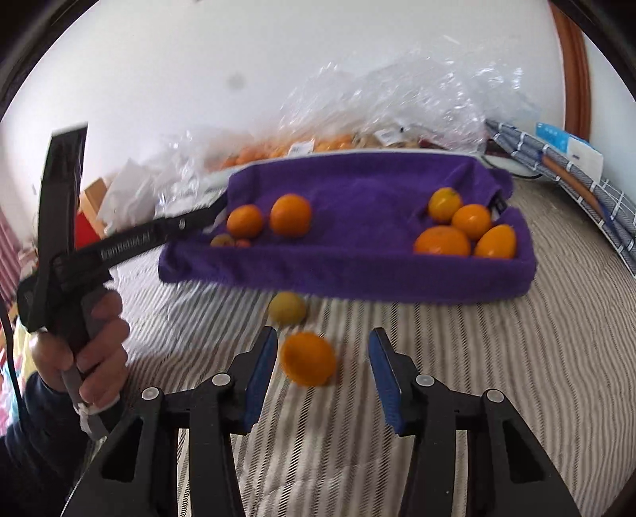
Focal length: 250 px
width across the yellow-green fruit near (287, 308):
3 cm
the purple towel near (357, 262)/the loose orange near (307, 357) closer to camera:
the loose orange
the yellow-green fruit near (287, 308) camera depth:
16 cm
